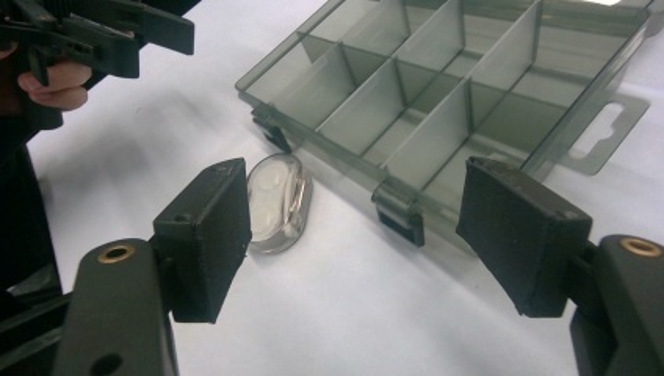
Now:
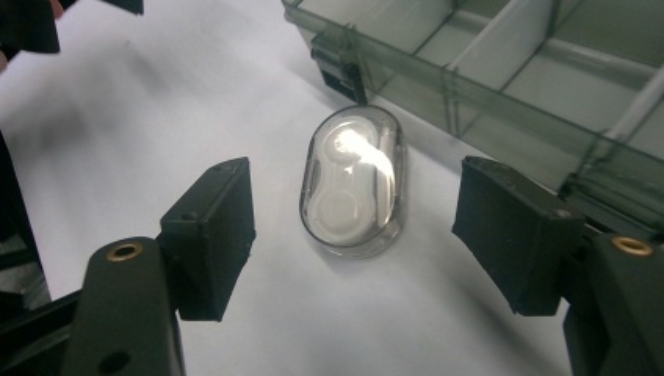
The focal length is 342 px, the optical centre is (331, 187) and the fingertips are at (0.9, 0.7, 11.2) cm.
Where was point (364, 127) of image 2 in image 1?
[281, 168]
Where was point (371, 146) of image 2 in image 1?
[284, 179]
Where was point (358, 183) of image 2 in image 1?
[272, 202]
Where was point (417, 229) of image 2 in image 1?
[311, 234]
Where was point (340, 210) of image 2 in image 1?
[259, 220]
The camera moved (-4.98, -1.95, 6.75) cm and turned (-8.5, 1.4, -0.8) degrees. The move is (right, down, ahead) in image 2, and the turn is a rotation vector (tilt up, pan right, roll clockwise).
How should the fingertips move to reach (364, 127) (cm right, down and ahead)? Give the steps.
Same point in image 1: (281, 168)
Lens distortion: small
With the camera's turn undone = (281, 168) rotated by (8.5, -1.4, 0.8) degrees = (272, 115)
Disparity in x = 272 - 364 = -92 px
Pixels from centre = 272 - 331 = -59 px
Depth = (focal length * move right - pixels from centre * move ahead) / disparity = (342 * (-4.98) - (-59) * 6.75) / (-92) = (-1703.16 - (-398.25)) / (-92) = -1304.91 / (-92) = 14.2 cm
Right of the camera = (x - centre x) * depth / focal length = (364 - 331) * 14.2 / 342 = 1.4 cm
Down from the camera = (y - centre y) * depth / focal length = (127 - 187) * 14.2 / 342 = -2.5 cm
Offset = (right, down, depth) - fingertips = (1.4, -2.5, 14.2) - (0.9, 0.7, 11.2) = (0.5, -3.2, 3.0) cm
Would closing now pinch that exact spot? no
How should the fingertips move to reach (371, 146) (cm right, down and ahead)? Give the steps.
Same point in image 1: (284, 179)
Lens distortion: small
With the camera's turn undone = (284, 179) rotated by (8.5, -1.4, 0.8) degrees = (275, 127)
Disparity in x = 275 - 371 = -96 px
Pixels from centre = 275 - 331 = -56 px
Depth = (focal length * move right - pixels from centre * move ahead) / disparity = (342 * (-4.98) - (-56) * 6.75) / (-96) = (-1703.16 - (-378)) / (-96) = -1325.16 / (-96) = 13.8 cm
Right of the camera = (x - centre x) * depth / focal length = (371 - 331) * 13.8 / 342 = 1.6 cm
Down from the camera = (y - centre y) * depth / focal length = (146 - 187) * 13.8 / 342 = -1.7 cm
Offset = (right, down, depth) - fingertips = (1.6, -1.7, 13.8) - (0.9, 0.7, 11.2) = (0.7, -2.4, 2.6) cm
Would closing now pinch that exact spot? no
